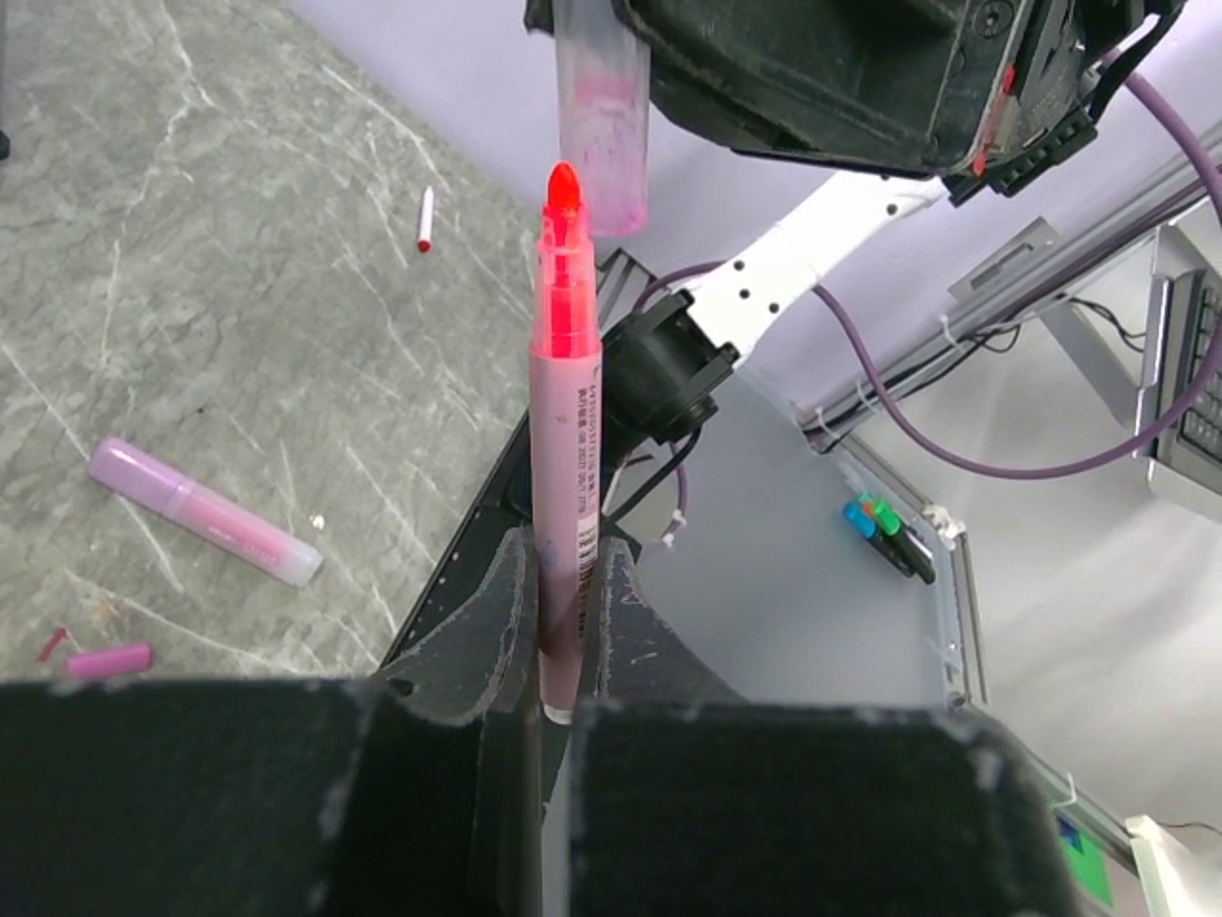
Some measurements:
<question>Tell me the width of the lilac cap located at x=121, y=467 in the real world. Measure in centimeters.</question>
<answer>2.3cm</answer>
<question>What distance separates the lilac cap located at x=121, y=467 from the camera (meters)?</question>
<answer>0.359m</answer>
